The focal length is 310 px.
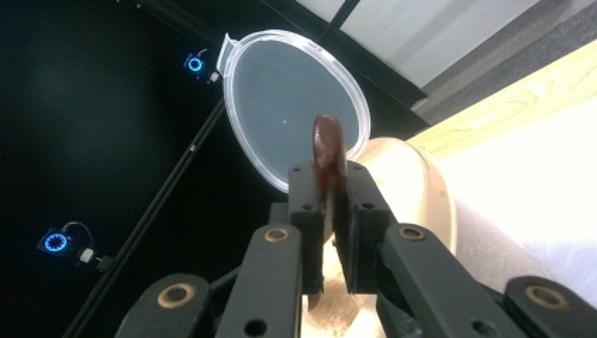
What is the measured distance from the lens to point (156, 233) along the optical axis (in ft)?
3.71

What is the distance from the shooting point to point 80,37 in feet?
3.81

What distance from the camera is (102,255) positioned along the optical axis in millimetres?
1038

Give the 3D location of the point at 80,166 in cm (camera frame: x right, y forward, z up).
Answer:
(-76.3, 106.8, 0.6)

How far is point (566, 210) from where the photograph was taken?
23.3 centimetres

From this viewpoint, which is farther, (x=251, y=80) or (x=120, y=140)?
(x=120, y=140)

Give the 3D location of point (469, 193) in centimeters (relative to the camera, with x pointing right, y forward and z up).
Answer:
(18.7, 33.2, -2.7)

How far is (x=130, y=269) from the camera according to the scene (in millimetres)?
1064

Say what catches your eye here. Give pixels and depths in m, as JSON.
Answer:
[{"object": "lid", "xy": [296, 99], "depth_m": 0.235}, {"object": "brown handle", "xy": [325, 149], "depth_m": 0.088}]

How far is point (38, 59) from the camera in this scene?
3.545 ft

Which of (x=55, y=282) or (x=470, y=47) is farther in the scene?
(x=470, y=47)

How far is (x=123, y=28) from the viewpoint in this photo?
1.25 metres

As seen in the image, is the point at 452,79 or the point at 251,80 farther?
the point at 452,79

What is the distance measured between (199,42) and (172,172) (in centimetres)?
62.3

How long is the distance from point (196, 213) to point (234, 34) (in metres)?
0.85

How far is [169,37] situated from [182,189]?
0.68 meters

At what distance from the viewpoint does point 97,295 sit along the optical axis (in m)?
1.00

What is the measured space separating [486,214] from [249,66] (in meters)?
0.26
